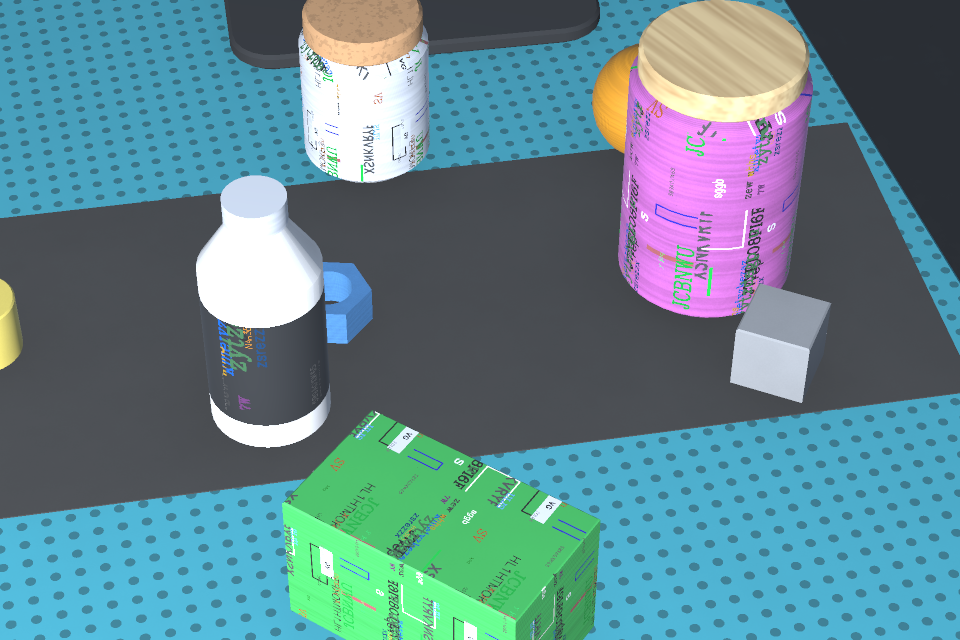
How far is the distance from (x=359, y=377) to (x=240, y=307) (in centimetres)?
11.4

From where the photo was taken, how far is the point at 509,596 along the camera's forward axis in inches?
36.59

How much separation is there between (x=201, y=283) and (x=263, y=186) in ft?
0.178

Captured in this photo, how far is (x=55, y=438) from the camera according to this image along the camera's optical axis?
109.3 cm

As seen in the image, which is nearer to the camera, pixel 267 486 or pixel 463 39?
pixel 267 486

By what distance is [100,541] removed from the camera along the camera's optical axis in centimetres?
104.6

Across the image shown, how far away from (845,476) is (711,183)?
154 millimetres

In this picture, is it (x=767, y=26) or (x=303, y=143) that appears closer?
(x=767, y=26)

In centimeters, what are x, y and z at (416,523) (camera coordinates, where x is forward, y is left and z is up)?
(95.8, 2.7, -8.6)

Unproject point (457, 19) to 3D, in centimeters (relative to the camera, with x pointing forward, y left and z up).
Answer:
(132.8, 1.3, 17.7)

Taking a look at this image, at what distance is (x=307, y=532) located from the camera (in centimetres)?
96.9

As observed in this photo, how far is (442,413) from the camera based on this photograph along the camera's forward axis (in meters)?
1.106

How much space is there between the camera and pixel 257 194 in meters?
1.020

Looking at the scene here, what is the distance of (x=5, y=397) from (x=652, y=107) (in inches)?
13.68

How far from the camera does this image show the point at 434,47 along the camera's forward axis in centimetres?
131.4

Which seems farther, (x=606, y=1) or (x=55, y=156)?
(x=606, y=1)

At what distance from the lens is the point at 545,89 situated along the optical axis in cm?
129.6

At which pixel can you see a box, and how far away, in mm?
[434, 546], 949 mm
